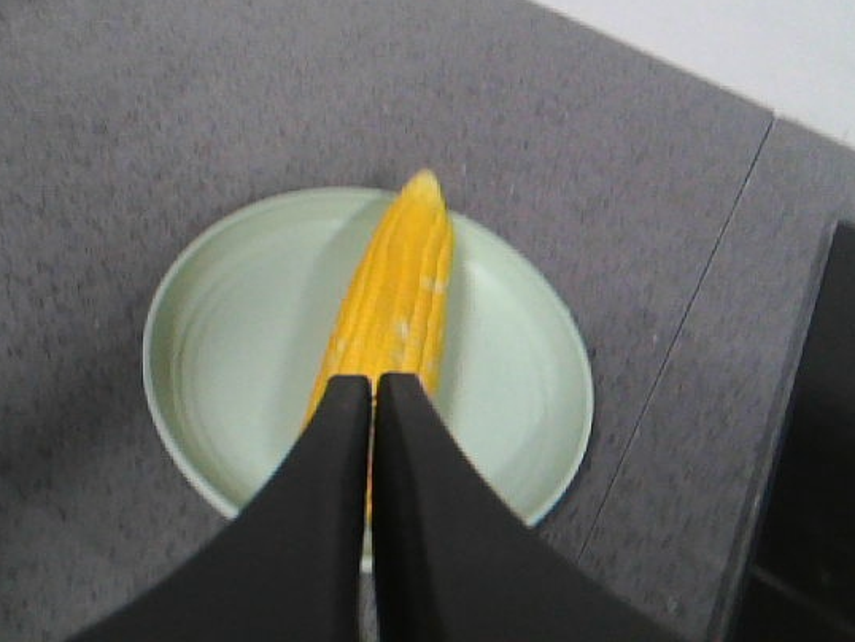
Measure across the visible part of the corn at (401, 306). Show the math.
True size ≈ 4.3 cm
Endpoints: (349, 289), (444, 320)
Apparent size = √((444 − 349)² + (320 − 289)²) = 100 px
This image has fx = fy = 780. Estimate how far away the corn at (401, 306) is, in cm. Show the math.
Distance from the camera = focal length × true size / apparent size = 780 × 4.3 / 100 = 33.5 cm
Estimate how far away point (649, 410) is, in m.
0.38
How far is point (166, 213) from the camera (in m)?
0.41
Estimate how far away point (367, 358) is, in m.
0.31
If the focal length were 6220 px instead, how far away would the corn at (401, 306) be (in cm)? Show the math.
Distance from the camera = focal length × true size / apparent size = 6220 × 4.3 / 100 = 267.5 cm
